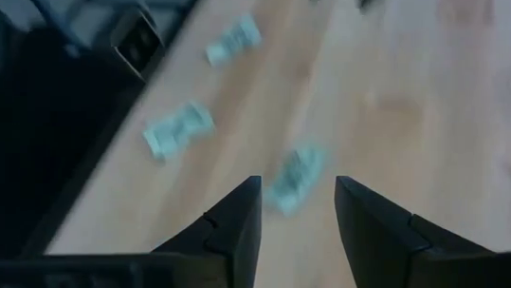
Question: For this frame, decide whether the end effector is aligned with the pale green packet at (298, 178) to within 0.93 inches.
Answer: No

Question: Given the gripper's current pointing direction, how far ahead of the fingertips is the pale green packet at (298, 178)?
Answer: Approximately 3.4 inches

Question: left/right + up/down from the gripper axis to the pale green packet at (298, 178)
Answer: 0.2 inches to the right, 1.5 inches down

